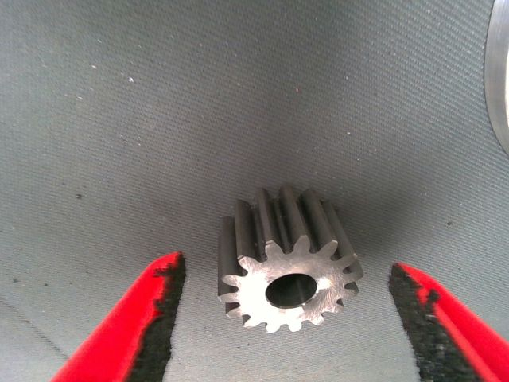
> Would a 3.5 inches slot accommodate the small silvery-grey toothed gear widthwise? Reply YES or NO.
YES
